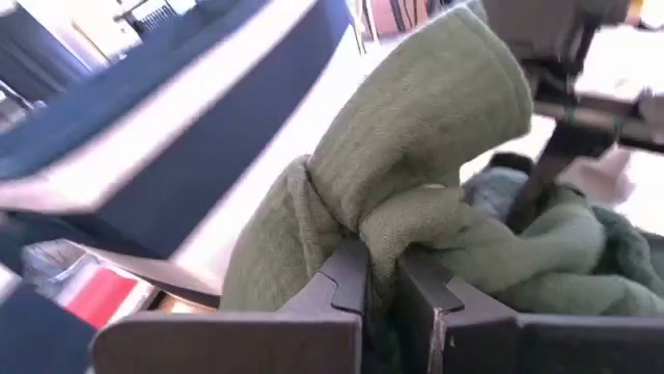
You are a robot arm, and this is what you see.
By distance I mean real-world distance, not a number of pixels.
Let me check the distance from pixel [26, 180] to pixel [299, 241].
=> Estimated: 167 millimetres.
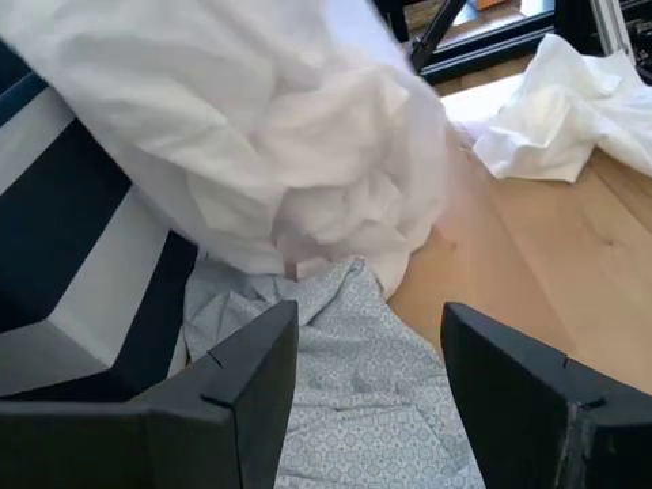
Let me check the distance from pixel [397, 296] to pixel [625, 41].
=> Estimated: 427 millimetres.
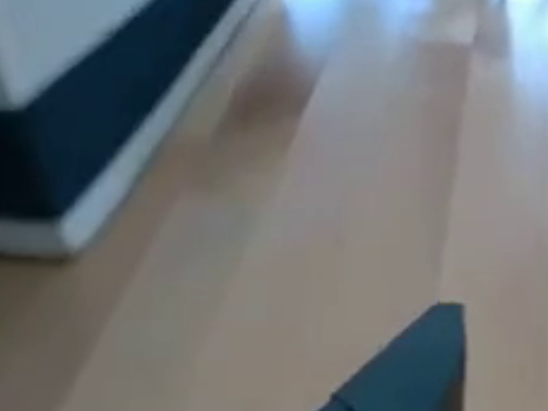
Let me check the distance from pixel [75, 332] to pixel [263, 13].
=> Estimated: 302 millimetres.
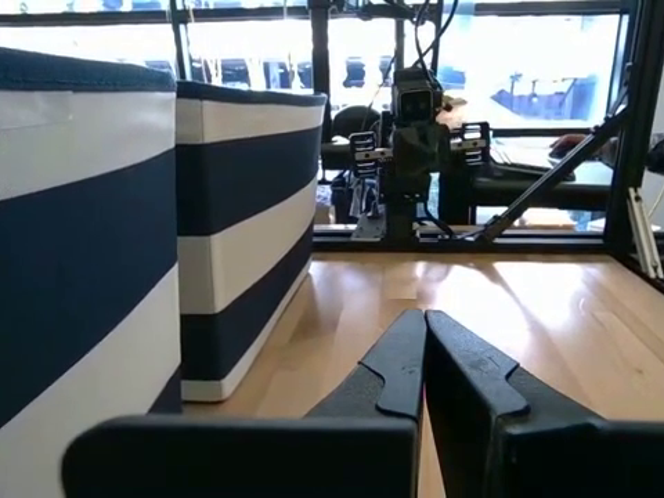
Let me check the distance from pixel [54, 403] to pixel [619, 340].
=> Estimated: 505 millimetres.
